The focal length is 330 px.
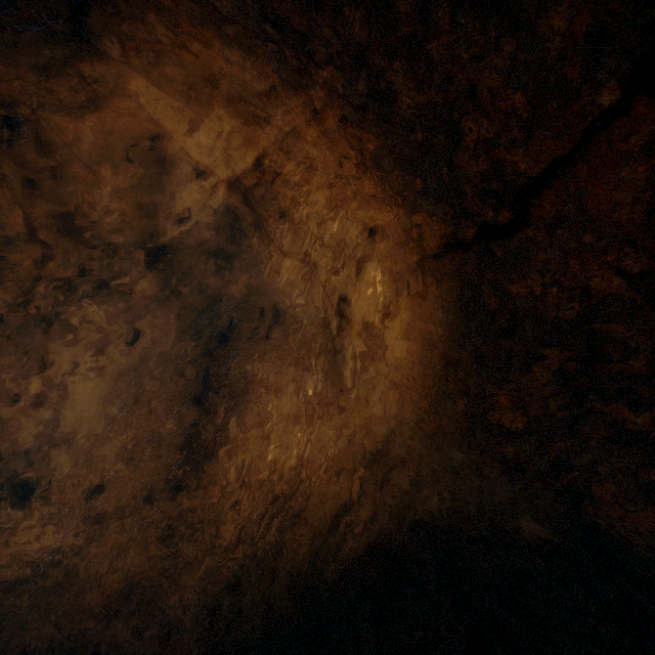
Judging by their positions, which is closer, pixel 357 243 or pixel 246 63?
pixel 246 63

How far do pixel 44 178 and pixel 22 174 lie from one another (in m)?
0.27

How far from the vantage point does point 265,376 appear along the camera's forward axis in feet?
14.3

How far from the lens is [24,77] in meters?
3.02

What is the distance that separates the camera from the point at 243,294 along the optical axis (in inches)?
246

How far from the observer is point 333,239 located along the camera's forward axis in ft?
12.0

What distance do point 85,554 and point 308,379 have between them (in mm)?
2747

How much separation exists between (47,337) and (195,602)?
14.1 ft

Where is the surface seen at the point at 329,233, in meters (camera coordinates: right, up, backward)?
(0.02, 1.05, -3.66)

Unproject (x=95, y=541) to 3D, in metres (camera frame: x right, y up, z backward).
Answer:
(-2.26, -2.09, -3.20)

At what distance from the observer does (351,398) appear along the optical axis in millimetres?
3666

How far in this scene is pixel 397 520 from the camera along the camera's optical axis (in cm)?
254

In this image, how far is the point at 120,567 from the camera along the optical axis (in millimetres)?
2932

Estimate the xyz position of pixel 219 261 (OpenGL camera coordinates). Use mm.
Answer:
(-1959, 1198, -5941)

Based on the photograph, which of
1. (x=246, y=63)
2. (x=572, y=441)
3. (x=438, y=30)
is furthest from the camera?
(x=246, y=63)

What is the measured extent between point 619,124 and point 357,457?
2850 mm

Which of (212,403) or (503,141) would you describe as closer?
(503,141)

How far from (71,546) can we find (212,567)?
1672mm

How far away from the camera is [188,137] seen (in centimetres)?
396

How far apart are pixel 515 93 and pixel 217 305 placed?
218 inches

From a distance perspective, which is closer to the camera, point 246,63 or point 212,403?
point 246,63

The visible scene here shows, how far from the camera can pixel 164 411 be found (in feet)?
14.3

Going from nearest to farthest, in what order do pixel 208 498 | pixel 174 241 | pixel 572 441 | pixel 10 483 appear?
pixel 572 441, pixel 208 498, pixel 10 483, pixel 174 241
